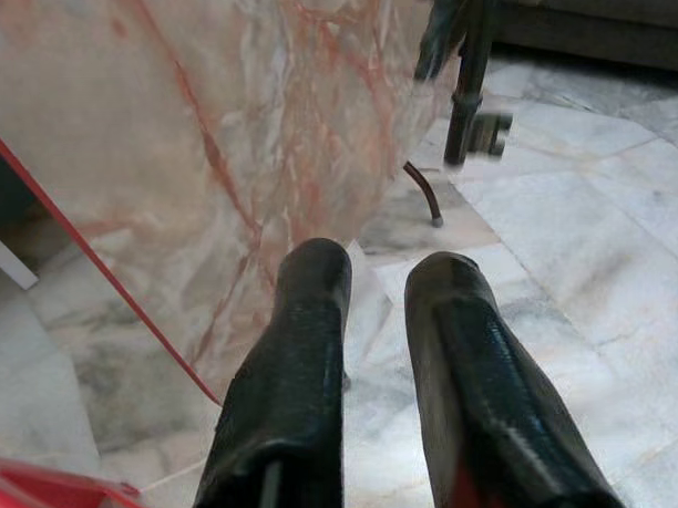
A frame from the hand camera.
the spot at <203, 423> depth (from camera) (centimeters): 83
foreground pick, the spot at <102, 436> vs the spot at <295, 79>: spot at <295, 79>
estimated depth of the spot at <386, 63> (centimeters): 69
